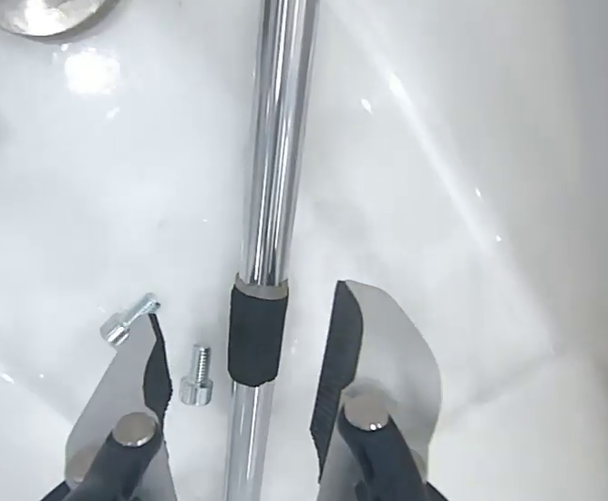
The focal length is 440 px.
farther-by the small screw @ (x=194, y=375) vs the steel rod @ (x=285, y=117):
37 millimeters
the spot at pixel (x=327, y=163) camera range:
154 millimeters
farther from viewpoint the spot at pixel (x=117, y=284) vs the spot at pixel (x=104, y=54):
the spot at pixel (x=117, y=284)
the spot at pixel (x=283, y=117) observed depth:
134 millimeters
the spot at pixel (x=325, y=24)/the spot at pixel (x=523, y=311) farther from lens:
the spot at pixel (x=523, y=311)
